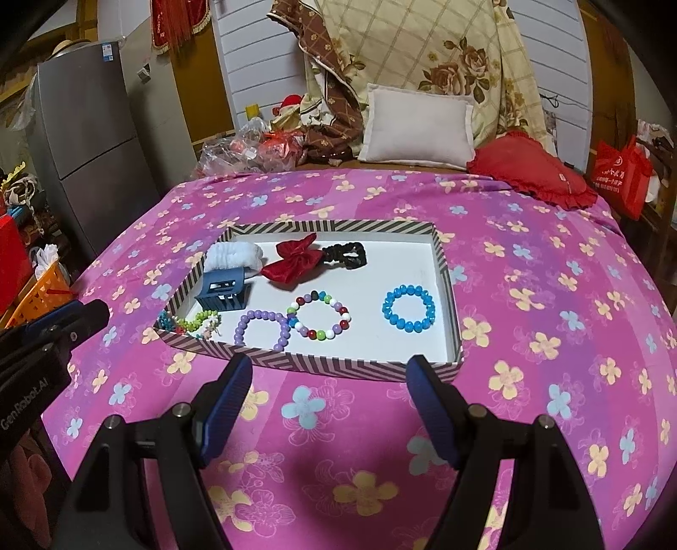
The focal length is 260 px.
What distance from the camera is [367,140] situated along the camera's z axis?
2.661 feet

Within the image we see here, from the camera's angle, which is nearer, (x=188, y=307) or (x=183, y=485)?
(x=183, y=485)

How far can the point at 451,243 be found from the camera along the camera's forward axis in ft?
1.186

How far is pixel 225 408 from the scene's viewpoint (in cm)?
8.2

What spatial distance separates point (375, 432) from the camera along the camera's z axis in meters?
0.188

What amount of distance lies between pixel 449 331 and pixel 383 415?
0.107 m

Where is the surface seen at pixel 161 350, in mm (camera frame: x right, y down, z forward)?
(-216, 79, 283)

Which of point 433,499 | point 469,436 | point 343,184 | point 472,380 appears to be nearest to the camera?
point 469,436

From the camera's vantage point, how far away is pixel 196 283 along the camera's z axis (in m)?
0.341

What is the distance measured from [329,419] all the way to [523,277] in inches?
12.27

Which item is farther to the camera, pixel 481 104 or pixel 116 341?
pixel 481 104

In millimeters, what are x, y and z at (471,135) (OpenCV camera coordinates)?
(517, -550, 698)

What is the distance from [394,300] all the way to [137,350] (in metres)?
0.351

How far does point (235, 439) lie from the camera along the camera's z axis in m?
0.195

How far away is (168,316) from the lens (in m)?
0.273

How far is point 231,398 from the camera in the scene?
0.089m

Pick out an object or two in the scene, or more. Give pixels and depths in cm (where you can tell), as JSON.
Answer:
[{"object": "multicolour bracelet", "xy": [320, 314]}, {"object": "striped tray", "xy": [449, 292], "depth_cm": 25.0}, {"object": "blue bead bracelet", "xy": [408, 309]}, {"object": "white scrunchie", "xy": [234, 255], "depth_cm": 34.4}, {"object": "black scrunchie", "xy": [345, 255], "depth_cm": 36.8}, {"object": "green bead bracelet", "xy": [196, 323]}]

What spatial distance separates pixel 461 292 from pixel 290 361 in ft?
0.707
